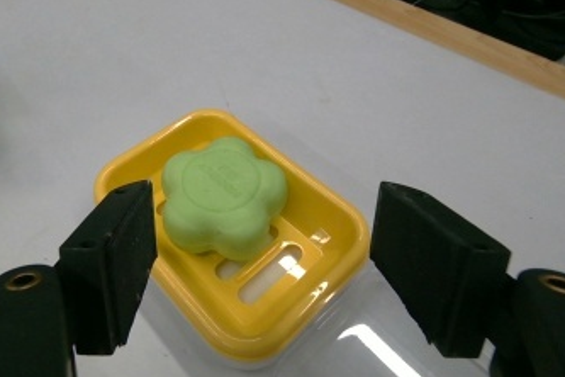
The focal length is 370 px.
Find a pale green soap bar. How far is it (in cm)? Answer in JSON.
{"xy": [223, 185], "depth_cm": 17.9}
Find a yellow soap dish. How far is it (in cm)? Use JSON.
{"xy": [248, 303], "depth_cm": 18.4}
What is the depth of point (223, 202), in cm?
17.4
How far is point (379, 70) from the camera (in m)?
0.296
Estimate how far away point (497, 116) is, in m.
0.262
